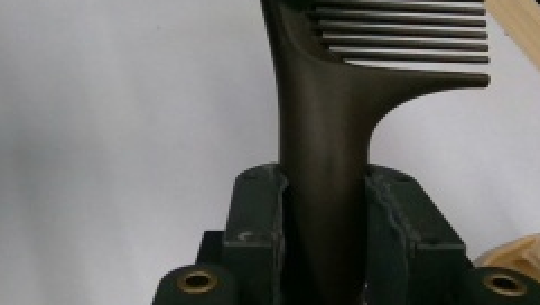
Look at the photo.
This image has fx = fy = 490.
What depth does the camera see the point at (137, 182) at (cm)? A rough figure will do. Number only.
29

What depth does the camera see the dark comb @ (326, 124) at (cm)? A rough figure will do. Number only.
8

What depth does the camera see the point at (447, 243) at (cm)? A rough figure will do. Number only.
7

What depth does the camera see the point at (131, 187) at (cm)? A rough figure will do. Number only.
29

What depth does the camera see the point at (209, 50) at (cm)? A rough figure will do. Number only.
36

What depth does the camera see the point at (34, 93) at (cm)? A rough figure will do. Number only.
31

